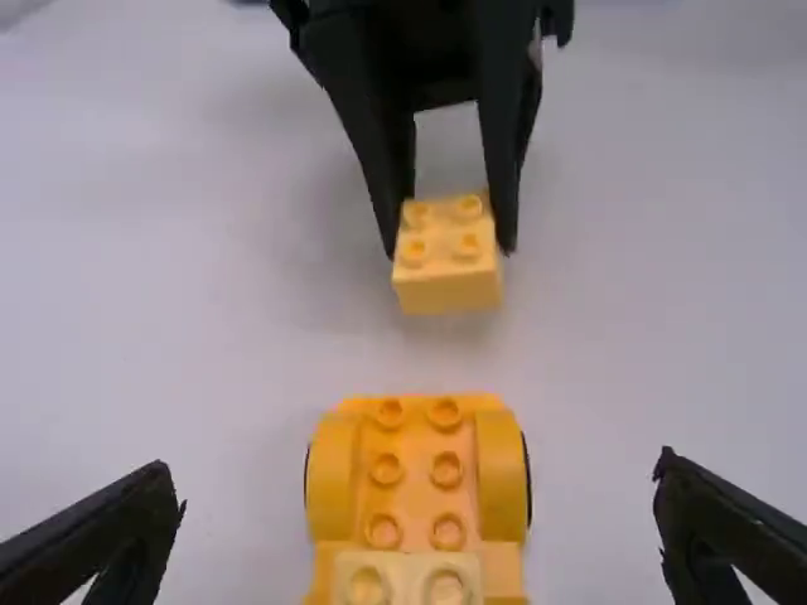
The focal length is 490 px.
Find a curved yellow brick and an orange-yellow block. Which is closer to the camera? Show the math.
Curved yellow brick: pixel (499, 453), depth ≈ 12.3 cm
Orange-yellow block: pixel (447, 259), depth ≈ 15.0 cm
Compare the depths: 12.3 < 15.0
Closer to the camera: curved yellow brick
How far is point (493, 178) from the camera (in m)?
0.15
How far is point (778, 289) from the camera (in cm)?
18.9
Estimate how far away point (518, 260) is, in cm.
20.8
